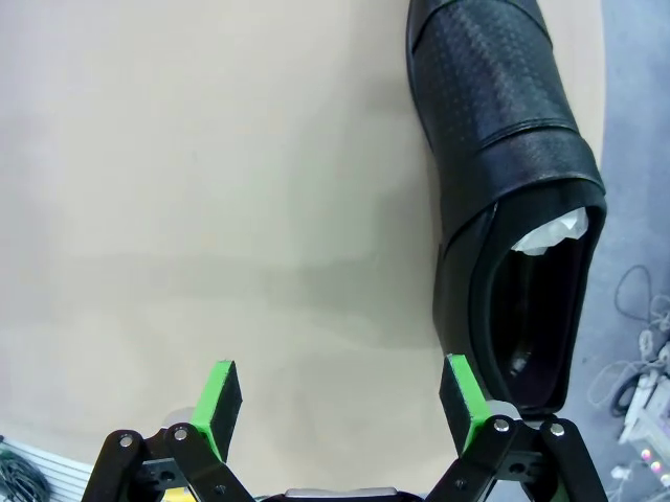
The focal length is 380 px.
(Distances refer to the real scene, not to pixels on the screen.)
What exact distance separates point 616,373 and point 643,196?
83.5cm

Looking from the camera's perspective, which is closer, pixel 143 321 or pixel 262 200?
pixel 262 200

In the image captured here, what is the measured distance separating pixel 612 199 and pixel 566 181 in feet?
4.58

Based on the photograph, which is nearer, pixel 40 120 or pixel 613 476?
pixel 40 120

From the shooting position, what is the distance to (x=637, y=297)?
125.7 centimetres

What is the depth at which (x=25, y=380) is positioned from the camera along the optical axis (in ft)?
0.85

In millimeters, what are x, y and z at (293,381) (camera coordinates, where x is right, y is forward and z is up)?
(-29, 258, -86)

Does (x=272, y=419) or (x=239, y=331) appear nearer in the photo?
(x=239, y=331)

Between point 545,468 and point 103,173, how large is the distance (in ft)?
0.87

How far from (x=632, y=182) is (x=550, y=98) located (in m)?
1.45

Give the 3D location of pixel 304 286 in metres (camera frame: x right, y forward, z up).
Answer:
(-0.019, 0.234, -0.017)

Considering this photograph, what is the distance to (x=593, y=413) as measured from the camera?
4.772 feet

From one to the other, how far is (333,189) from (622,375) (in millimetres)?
1909

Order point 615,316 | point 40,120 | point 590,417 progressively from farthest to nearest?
1. point 590,417
2. point 615,316
3. point 40,120

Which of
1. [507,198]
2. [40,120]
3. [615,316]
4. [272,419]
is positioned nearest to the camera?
[507,198]

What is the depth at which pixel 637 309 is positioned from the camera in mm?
1275

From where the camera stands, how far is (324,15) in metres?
0.18

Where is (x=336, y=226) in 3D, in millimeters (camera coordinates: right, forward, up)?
(1, 223, 19)

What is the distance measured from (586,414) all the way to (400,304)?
1.84m

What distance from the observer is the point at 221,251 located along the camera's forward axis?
22.6 cm

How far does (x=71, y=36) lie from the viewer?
0.17 metres

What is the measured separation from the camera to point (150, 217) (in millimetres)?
217

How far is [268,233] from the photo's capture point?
0.22 metres
